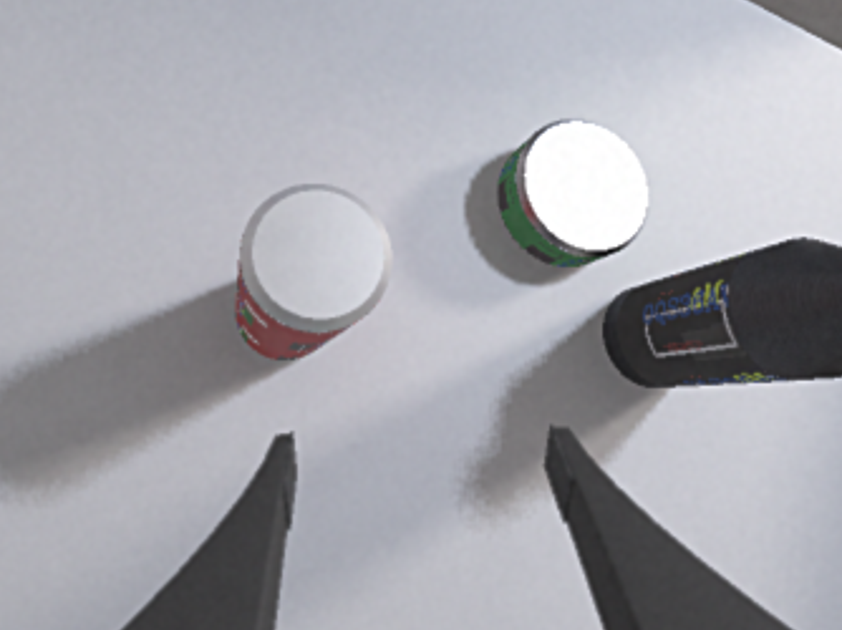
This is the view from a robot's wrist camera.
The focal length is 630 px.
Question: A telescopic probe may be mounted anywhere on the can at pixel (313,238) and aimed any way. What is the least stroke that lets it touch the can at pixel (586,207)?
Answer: 11 cm.

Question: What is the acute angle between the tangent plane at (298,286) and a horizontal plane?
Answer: 0°.

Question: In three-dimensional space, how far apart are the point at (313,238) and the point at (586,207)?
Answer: 20 cm.

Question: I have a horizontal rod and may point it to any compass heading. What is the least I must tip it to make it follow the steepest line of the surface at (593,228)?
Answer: 0°.

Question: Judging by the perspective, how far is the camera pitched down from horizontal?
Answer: 71°.

